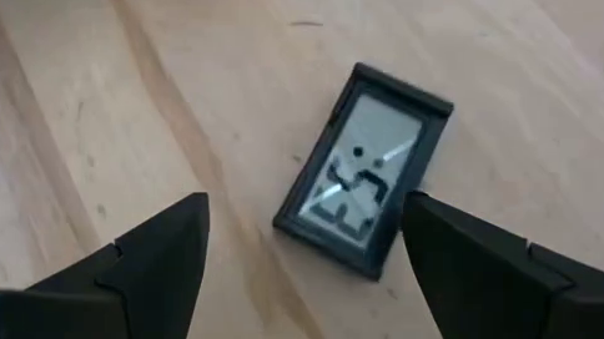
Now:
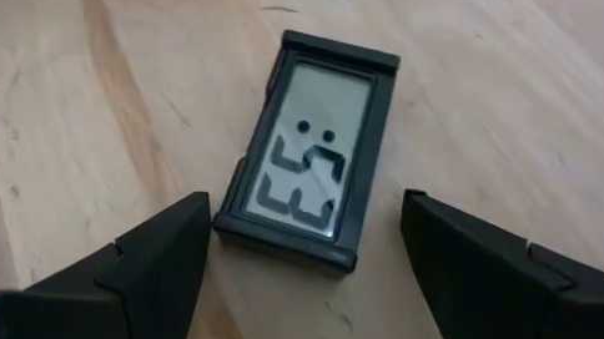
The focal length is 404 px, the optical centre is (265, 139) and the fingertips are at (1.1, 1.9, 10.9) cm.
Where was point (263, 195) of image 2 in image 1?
[316, 204]
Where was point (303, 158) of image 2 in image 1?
[354, 179]
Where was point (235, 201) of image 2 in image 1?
[292, 206]
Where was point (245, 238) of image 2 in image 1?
[298, 237]
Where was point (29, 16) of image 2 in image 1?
[78, 48]
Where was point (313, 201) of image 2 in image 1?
[355, 216]
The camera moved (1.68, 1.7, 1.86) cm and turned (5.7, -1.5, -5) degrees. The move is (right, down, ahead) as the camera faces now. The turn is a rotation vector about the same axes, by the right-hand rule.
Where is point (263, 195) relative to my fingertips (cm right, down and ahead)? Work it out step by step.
Match in image 1: (316, 204)
Lens distortion: small
Without the rotation = (316, 204) rotated by (-5.7, 1.5, 5) degrees = (320, 251)
Parallax in x = 320 - 263 = 57 px
Pixels from centre = 320 - 265 = 55 px
Depth = (focal length * move right - pixels from centre * move ahead) / parallax = (404 * 1.68 - 55 * 1.86) / 57 = (678.72 - 102.3) / 57 = 576.42 / 57 = 10.1 cm
Right of the camera = (x - centre x) * depth / focal length = (263 - 265) * 10.1 / 404 = 0.0 cm
Down from the camera = (y - centre y) * depth / focal length = (195 - 139) * 10.1 / 404 = 1.4 cm
Offset = (right, down, depth) - fingertips = (0.0, 1.4, 10.1) - (1.1, 1.9, 10.9) = (-1.1, -0.5, -0.8) cm
Would the fingertips close on that exact spot? yes
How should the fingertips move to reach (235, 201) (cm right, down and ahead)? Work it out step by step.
Match in image 1: (292, 206)
Lens distortion: small
Without the rotation = (292, 206) rotated by (-5.7, 1.5, 5) degrees = (295, 251)
Parallax in x = 295 - 235 = 60 px
Pixels from centre = 295 - 265 = 30 px
Depth = (focal length * move right - pixels from centre * move ahead) / parallax = (404 * 1.68 - 30 * 1.86) / 60 = (678.72 - 55.8) / 60 = 622.92 / 60 = 10.4 cm
Right of the camera = (x - centre x) * depth / focal length = (235 - 265) * 10.4 / 404 = -0.8 cm
Down from the camera = (y - centre y) * depth / focal length = (201 - 139) * 10.4 / 404 = 1.6 cm
Offset = (right, down, depth) - fingertips = (-0.8, 1.6, 10.4) - (1.1, 1.9, 10.9) = (-1.9, -0.3, -0.5) cm
Would the fingertips close on that exact spot? yes
